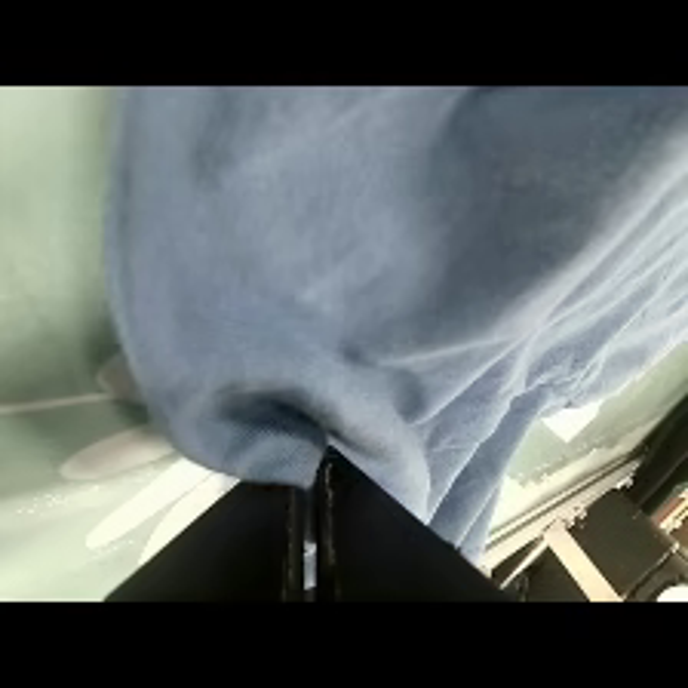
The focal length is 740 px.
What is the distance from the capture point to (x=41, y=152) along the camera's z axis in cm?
7.7

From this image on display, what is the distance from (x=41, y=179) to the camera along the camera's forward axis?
0.259ft
